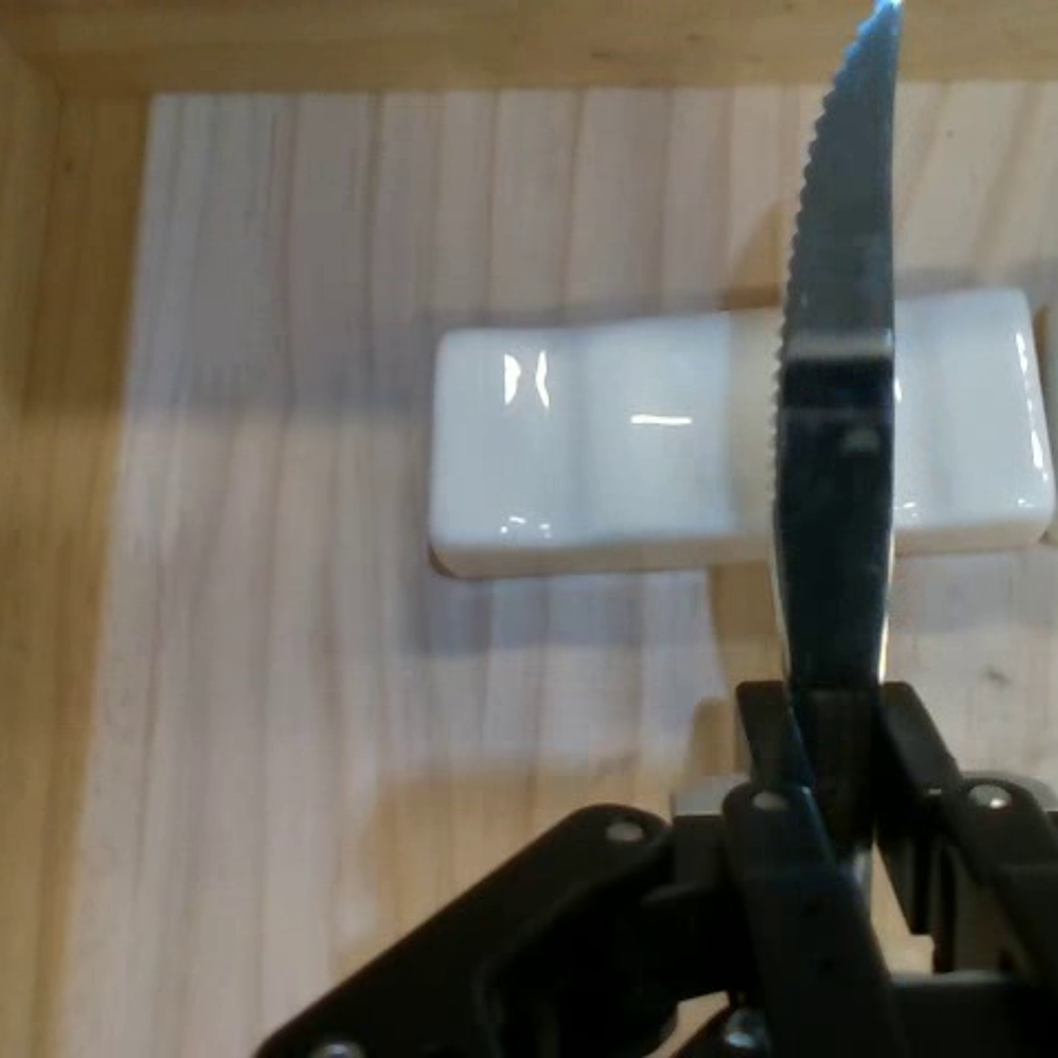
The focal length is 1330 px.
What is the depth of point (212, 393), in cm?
25.8
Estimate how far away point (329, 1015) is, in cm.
10.5
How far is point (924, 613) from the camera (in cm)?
23.6
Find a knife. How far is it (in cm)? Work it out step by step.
Position in the image: (836, 342)
Opposite edges: (776, 425), (890, 428)
Span in the image = sqrt((890 - 776)^2 + (428 - 425)^2) = 114 px
Real span ≈ 1.3 cm
Depth = focal length * real span / span in the image = 1330 * 1.3 / 114 = 15.2 cm
